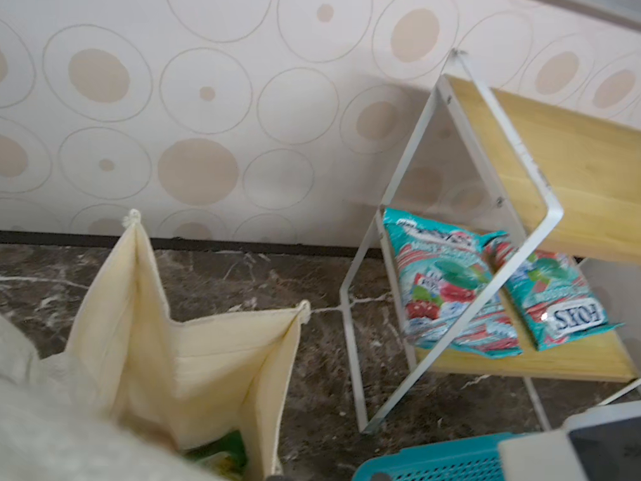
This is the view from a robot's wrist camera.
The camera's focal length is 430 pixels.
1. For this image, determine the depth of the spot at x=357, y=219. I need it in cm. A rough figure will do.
71 centimetres.
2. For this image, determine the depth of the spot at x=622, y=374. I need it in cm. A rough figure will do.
48 centimetres.
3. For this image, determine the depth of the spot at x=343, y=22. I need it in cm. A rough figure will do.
48 centimetres.
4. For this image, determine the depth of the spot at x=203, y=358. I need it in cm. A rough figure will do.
24 centimetres.
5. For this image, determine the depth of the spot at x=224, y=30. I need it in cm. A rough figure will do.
46 centimetres.
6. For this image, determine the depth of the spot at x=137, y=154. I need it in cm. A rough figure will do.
54 centimetres.
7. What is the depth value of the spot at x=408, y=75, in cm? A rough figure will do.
54 centimetres.
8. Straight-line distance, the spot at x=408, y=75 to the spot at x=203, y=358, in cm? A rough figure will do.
43 centimetres.
